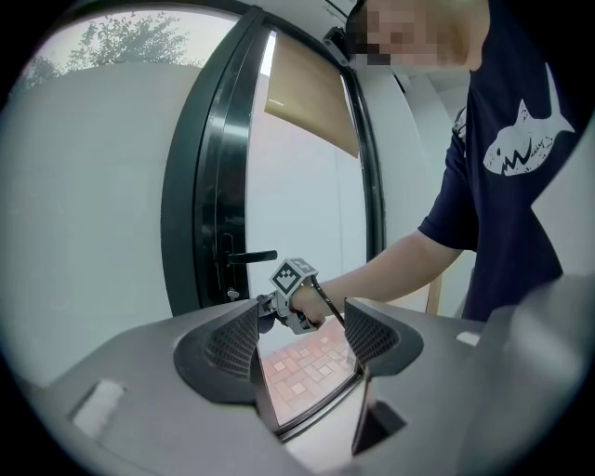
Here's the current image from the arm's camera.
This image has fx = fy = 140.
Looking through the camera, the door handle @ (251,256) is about 30 centimeters away.
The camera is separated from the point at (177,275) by 23 centimeters.
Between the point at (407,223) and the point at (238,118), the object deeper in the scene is the point at (407,223).
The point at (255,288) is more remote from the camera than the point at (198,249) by 11 centimeters.
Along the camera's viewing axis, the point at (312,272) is 32 centimeters out.
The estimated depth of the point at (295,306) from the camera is 29 centimeters.
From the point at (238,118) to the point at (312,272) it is 49 centimeters.
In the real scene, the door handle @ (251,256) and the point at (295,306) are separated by 15 centimeters, point to point.
